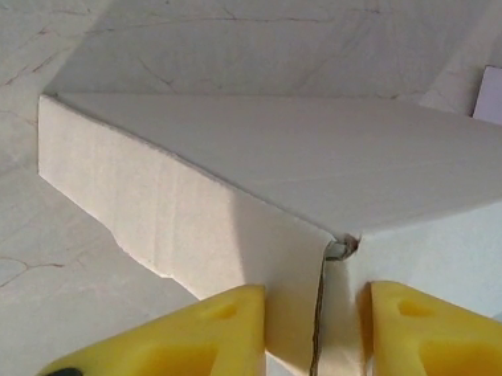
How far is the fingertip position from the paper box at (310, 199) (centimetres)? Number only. 2.1
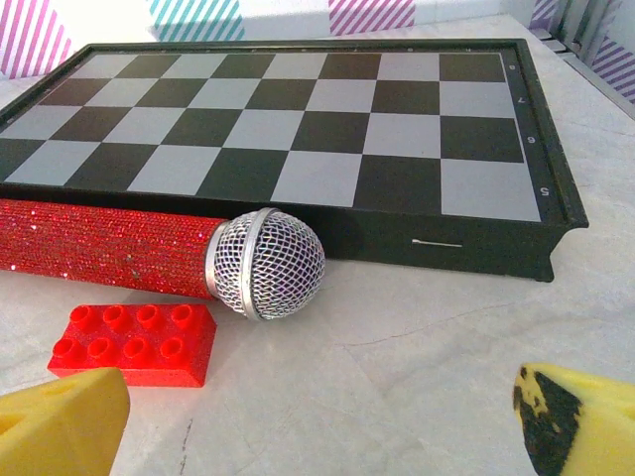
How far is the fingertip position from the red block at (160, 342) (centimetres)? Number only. 10.0
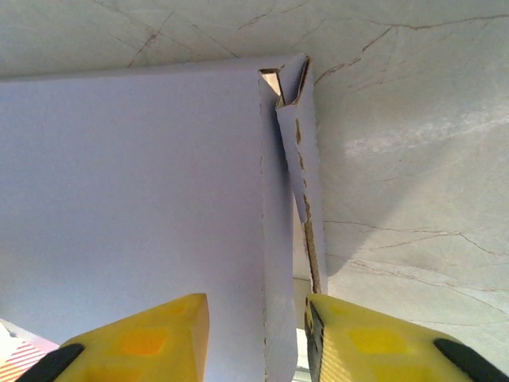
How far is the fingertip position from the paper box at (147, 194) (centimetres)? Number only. 5.1
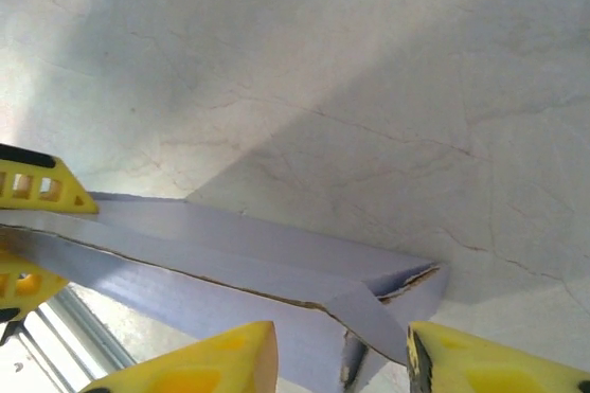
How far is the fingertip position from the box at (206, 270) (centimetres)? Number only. 5.0
